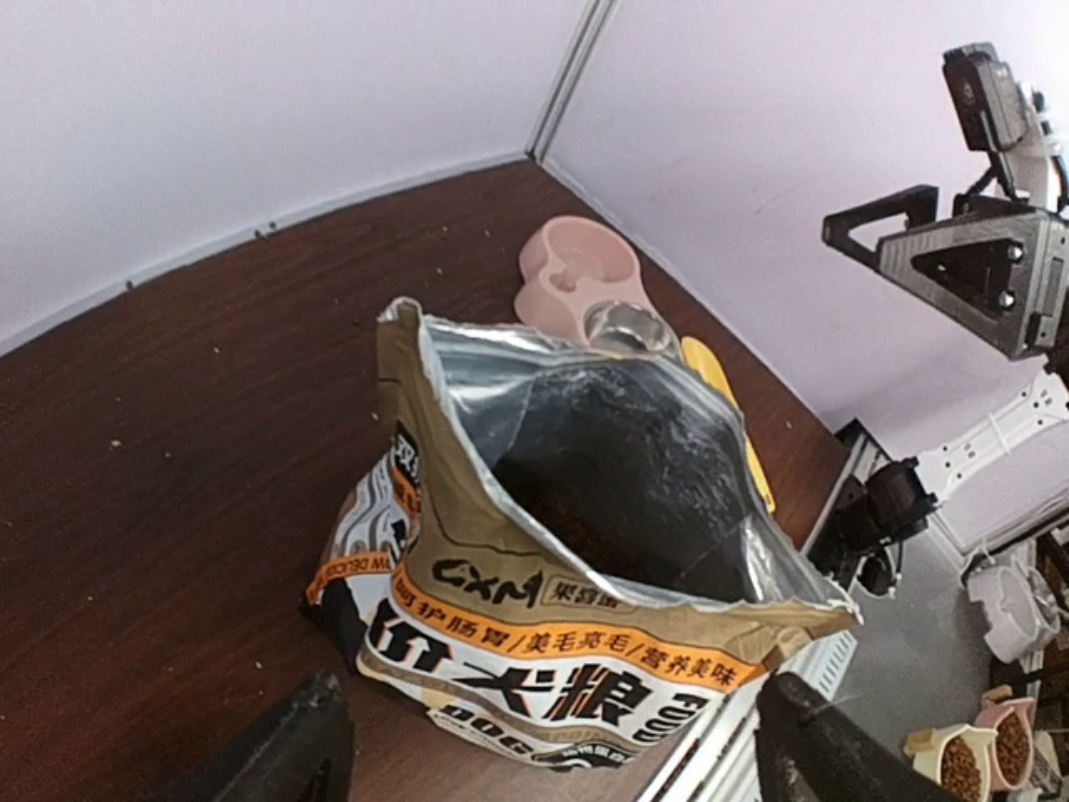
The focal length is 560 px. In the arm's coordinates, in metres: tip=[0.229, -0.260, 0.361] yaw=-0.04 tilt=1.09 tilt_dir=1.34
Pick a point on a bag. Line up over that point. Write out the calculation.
Bag: at (555, 660)
Going straight down, the gripper lands at: (391, 750)
Offset right in the image ≈ 0.042 m
Offset up in the image ≈ 0.035 m
Image right, in the arm's axes = (cos(yaw), sin(yaw)) = (cos(-0.04), sin(-0.04)) = (0.999, -0.040)
Image up, in the arm's axes = (-sin(yaw), cos(yaw)) = (0.040, 0.999)
Move = offset right · image right + offset up · image up = 0.042 · (0.999, -0.040) + 0.035 · (0.040, 0.999) = (0.043, 0.033) m
New position = tip + move = (0.229, -0.260) + (0.043, 0.033) = (0.272, -0.227) m
Length of the move = √(0.043² + 0.033²) = 0.054 m
Lined up to begin with (within 0.02 m)? 0.054 ≥ 0.02, so no
